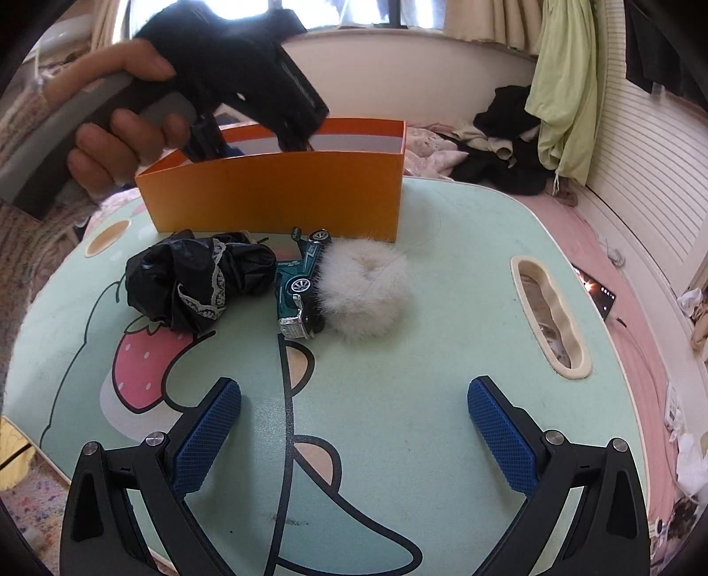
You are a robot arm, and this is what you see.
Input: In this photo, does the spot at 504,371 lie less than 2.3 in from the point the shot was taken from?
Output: no
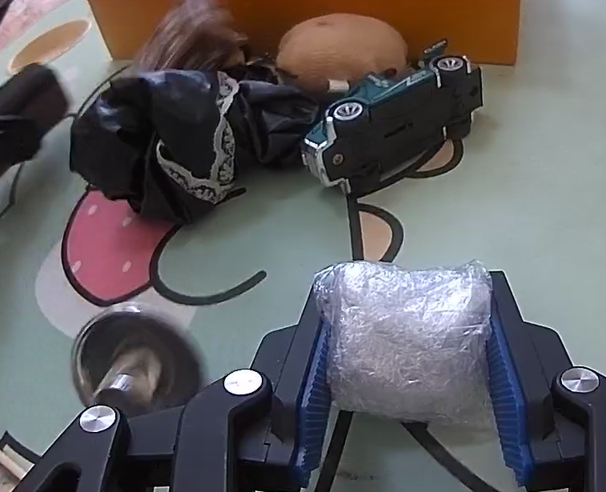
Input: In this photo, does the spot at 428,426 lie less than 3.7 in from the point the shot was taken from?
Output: no
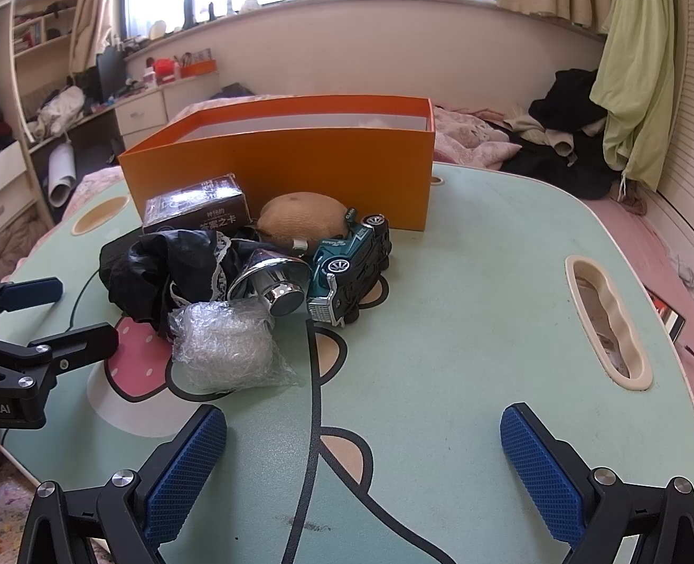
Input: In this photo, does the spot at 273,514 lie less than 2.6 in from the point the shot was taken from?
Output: no
